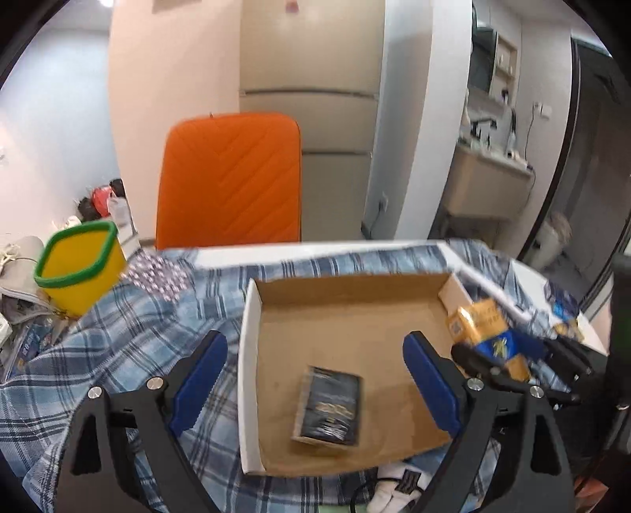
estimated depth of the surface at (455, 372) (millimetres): 76
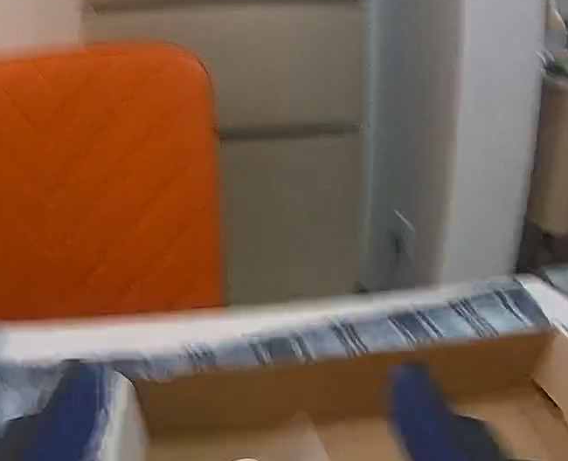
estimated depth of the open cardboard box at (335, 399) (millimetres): 260
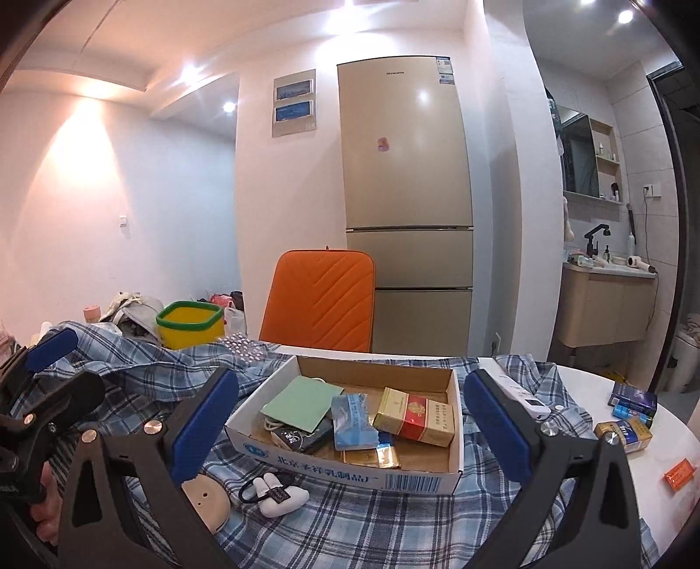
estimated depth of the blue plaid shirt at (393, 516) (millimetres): 172
